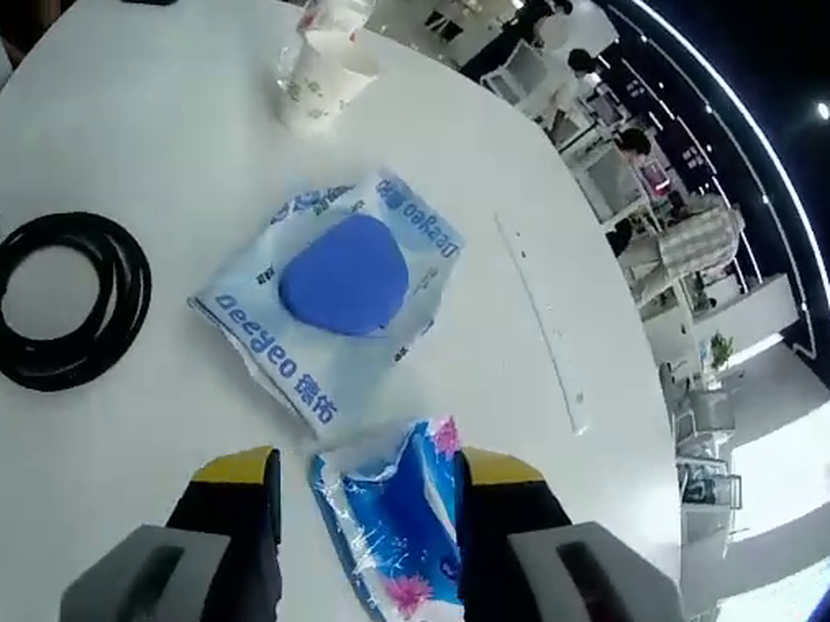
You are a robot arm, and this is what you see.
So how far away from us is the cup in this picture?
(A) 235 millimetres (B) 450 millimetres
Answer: A
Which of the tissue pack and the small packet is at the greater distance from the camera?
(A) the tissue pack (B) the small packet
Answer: A
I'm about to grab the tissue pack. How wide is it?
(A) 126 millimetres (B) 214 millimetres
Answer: A
